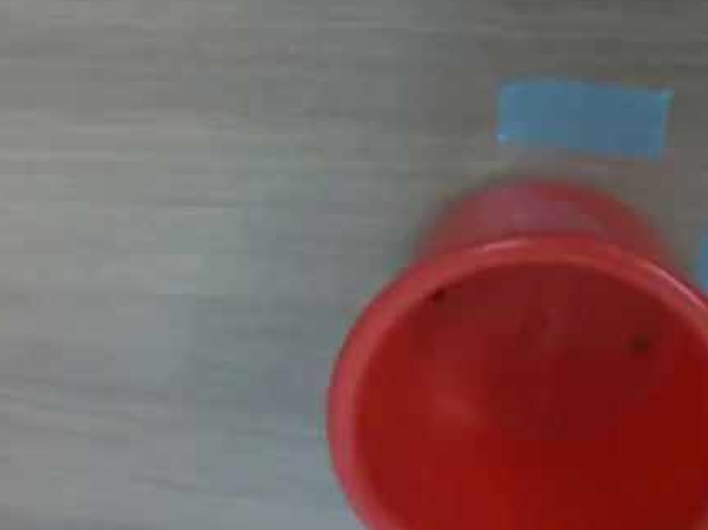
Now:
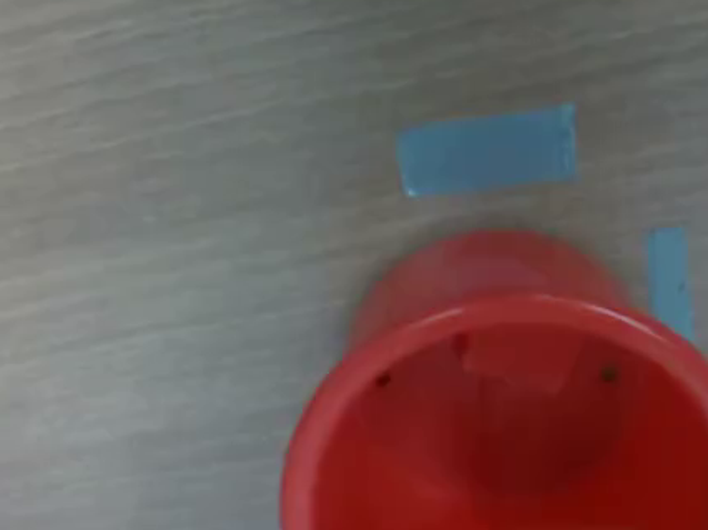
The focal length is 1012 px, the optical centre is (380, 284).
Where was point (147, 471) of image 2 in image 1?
[199, 329]
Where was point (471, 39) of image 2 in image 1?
[595, 9]
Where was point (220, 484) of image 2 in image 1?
[261, 358]
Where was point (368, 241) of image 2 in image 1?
[451, 172]
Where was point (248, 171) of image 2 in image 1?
[360, 82]
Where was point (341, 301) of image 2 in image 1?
[412, 221]
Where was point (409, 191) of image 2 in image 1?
[500, 135]
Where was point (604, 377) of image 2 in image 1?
[632, 348]
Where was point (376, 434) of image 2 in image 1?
[415, 346]
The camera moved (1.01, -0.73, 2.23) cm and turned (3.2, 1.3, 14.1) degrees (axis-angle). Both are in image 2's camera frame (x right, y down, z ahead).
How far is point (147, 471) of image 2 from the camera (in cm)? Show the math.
Match in image 1: (199, 329)
Lens distortion: small
Corrected for the turn = (199, 329) rotated by (-3.2, -1.3, -14.1) degrees = (198, 432)
Disparity in x = 198 − 147 = 51 px
Pixels from centre = 198 − 380 = -182 px
Depth = (focal length × move right − pixels from centre × move ahead) / disparity = (1012 × 1.01 − (-182) × 2.23) / 51 = (1022.12 − (-405.86)) / 51 = 1427.98 / 51 = 28.0 cm
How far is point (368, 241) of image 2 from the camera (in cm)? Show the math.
Match in image 1: (451, 172)
Lens distortion: small
Corrected for the turn = (451, 172) rotated by (-3.2, -1.3, -14.1) degrees = (406, 217)
Disparity in x = 406 − 368 = 38 px
Pixels from centre = 406 − 380 = 26 px
Depth = (focal length × move right − pixels from centre × move ahead) / disparity = (1012 × 1.01 − 26 × 2.23) / 38 = (1022.12 − 57.98) / 38 = 964.14 / 38 = 25.4 cm
